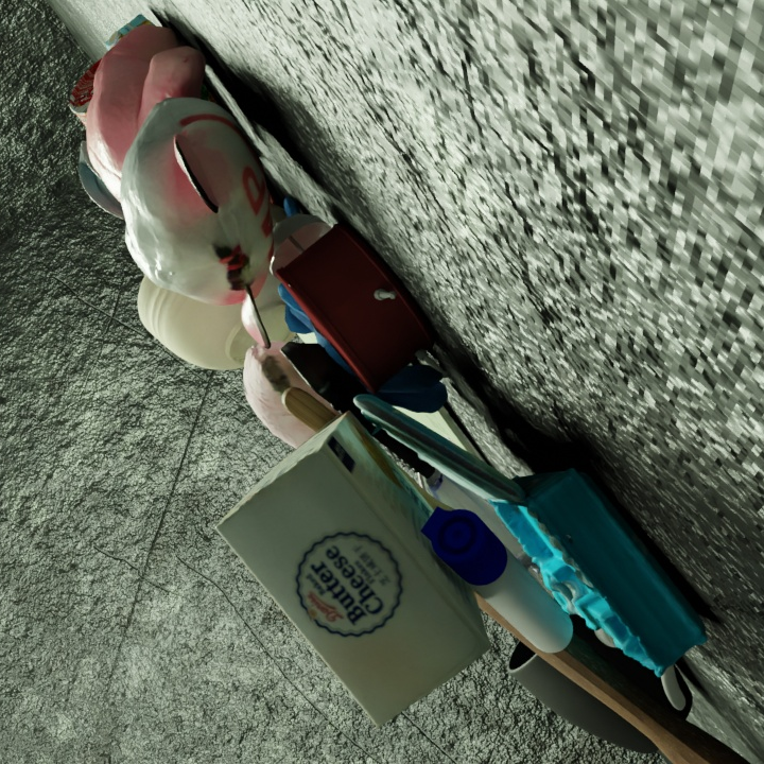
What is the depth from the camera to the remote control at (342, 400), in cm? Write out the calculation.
Opposite edges: (290, 342), (431, 476)
Physical span parallel to the image plane ≈ 12.6 cm
Span in the image = sqrt((431 - 290)^2 + (476 - 342)^2) = 195 px
Focal length ≈ 970 px
Distance = focal length * physical span / span in the image = 970 * 12.6 / 195 = 62.7 cm
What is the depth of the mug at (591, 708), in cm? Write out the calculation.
Opposite edges: (510, 674), (654, 744)
Physical span parallel to the image plane ≈ 10.5 cm
Span in the image = sqrt((654 - 510)^2 + (744 - 674)^2) = 160 px
Distance = focal length * physical span / span in the image = 970 * 10.5 / 160 = 63.7 cm
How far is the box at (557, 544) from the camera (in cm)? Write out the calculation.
Opposite edges: (368, 393), (660, 674)
Physical span parallel to the image plane ≈ 21.9 cm
Span in the image = sqrt((660 - 368)^2 + (674 - 393)^2) = 405 px
Distance = focal length * physical span / span in the image = 970 * 21.9 / 405 = 52.5 cm
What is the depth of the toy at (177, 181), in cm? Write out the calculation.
Opposite edges: (108, 50), (253, 308)
Physical span parallel to the image plane ≈ 17.4 cm
Span in the image = sqrt((253 - 108)^2 + (308 - 50)^2) = 296 px
Distance = focal length * physical span / span in the image = 970 * 17.4 / 296 = 57.0 cm
